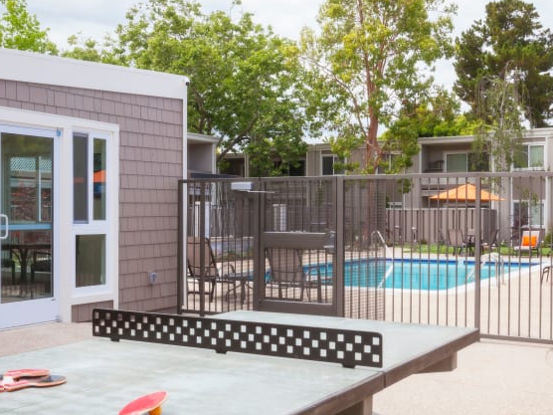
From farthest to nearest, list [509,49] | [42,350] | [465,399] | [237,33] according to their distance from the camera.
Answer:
[509,49]
[237,33]
[465,399]
[42,350]

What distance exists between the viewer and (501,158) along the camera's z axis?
24686 millimetres

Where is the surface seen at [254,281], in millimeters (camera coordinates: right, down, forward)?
(-271, 885, 8871)

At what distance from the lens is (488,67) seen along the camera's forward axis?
42026 mm

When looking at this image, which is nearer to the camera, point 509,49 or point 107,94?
point 107,94

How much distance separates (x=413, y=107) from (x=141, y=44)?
1057 centimetres

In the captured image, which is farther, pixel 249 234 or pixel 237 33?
pixel 237 33

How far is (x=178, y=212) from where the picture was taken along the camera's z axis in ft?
31.3

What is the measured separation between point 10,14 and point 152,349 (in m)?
30.3

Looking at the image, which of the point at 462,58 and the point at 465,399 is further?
the point at 462,58

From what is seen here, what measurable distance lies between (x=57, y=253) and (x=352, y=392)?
6155 mm

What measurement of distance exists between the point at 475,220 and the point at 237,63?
19.0 meters

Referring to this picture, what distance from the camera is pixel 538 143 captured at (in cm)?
2562

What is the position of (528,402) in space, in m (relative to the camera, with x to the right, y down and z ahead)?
(1.75, 1.36, 5.20)

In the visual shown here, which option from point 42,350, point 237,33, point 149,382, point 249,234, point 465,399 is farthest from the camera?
point 237,33

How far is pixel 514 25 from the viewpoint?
140ft

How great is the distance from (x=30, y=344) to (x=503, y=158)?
2045 centimetres

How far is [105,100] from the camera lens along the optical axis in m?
8.57

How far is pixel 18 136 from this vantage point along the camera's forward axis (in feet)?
25.0

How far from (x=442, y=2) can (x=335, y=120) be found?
5106 millimetres

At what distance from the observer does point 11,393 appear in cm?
230

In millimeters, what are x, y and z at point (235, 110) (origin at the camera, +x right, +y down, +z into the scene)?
(-1451, -3368, 25895)

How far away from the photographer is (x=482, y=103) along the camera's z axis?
28044mm
